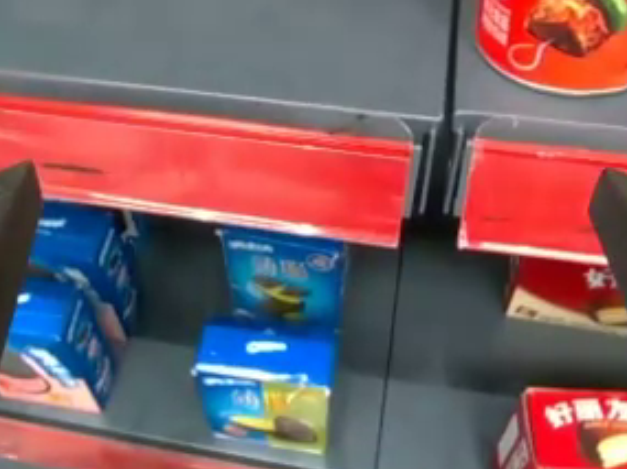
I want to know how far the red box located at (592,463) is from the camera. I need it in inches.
17.4 in.
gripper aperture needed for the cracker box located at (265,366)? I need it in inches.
3.7 in.
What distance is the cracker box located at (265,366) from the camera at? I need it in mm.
487 mm.
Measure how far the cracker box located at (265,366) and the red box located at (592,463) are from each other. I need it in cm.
21.4 cm.
